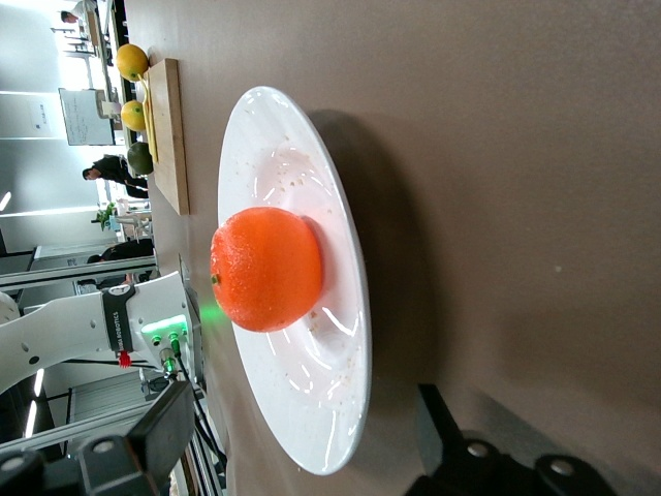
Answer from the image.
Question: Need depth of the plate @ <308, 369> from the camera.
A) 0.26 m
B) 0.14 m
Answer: A

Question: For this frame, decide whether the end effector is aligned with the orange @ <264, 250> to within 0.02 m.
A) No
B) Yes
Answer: A

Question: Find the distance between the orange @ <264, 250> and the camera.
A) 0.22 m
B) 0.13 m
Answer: A

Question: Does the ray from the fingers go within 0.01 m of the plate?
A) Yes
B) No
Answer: B

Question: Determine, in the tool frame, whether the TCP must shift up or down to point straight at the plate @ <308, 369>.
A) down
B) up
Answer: A

